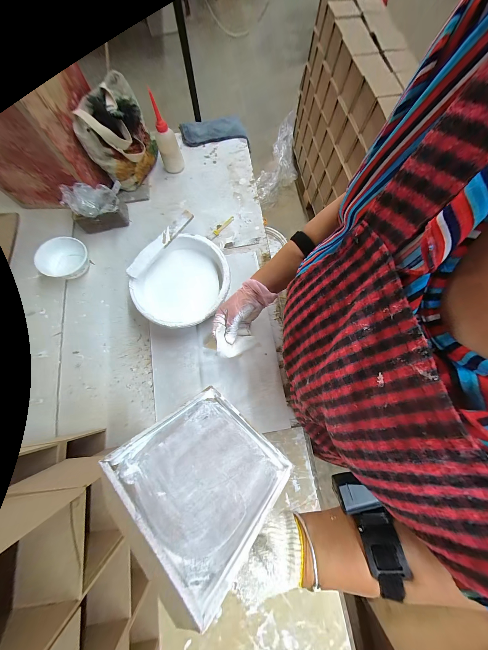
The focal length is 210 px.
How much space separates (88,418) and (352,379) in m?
0.571

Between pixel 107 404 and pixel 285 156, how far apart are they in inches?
68.29

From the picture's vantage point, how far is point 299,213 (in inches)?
56.29

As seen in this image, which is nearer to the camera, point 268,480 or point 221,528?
point 221,528

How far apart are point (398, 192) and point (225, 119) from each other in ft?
2.672

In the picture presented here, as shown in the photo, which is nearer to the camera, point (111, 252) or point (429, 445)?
point (429, 445)

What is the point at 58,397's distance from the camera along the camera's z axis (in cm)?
48.8

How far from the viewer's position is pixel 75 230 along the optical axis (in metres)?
0.604

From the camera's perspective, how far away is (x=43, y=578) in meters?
0.234

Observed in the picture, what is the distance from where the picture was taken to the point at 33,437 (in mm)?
456

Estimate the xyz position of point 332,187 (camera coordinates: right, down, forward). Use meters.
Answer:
(0.437, -0.682, 1.051)

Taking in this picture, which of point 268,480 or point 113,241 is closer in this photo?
point 268,480

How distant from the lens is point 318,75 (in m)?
1.004

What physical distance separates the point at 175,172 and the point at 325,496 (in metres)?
1.549

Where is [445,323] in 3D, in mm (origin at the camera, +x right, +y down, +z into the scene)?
(129, -1, 136)

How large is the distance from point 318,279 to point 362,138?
39.68 inches

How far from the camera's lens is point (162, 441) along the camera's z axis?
7.10 inches

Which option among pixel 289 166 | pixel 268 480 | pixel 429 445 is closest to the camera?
pixel 429 445

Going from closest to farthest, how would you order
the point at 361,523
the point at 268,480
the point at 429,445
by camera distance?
1. the point at 429,445
2. the point at 268,480
3. the point at 361,523

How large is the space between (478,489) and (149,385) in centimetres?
53.1

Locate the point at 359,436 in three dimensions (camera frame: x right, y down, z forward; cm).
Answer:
(9.2, 8.9, 16.9)

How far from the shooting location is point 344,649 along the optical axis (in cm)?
38.9

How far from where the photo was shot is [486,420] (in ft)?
0.340
